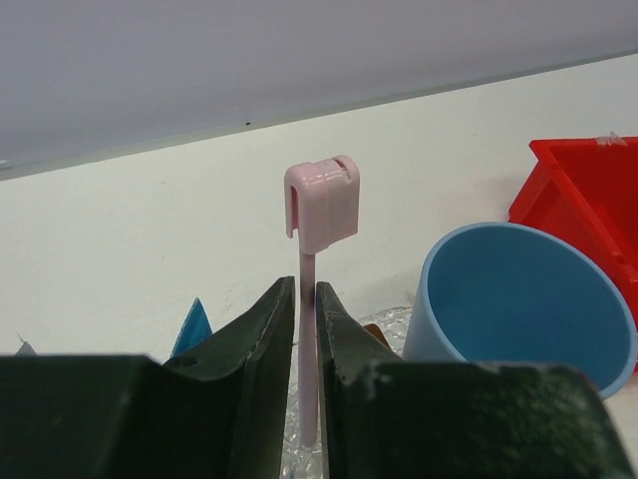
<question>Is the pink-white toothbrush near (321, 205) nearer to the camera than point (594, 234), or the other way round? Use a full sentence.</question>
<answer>Of the pink-white toothbrush near (321, 205) and point (594, 234), the one nearer the lens is the pink-white toothbrush near (321, 205).</answer>
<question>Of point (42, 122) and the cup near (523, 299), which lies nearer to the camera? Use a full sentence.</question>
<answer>Checking point (42, 122) against the cup near (523, 299), the one with less depth is the cup near (523, 299).</answer>
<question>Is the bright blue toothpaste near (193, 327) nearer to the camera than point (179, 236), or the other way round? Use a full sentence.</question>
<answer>Looking at point (179, 236) and the bright blue toothpaste near (193, 327), the camera sits closer to the bright blue toothpaste near (193, 327).</answer>
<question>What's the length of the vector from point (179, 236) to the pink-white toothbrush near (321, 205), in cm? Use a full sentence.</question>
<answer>The actual distance between point (179, 236) and the pink-white toothbrush near (321, 205) is close to 25.3 cm.</answer>
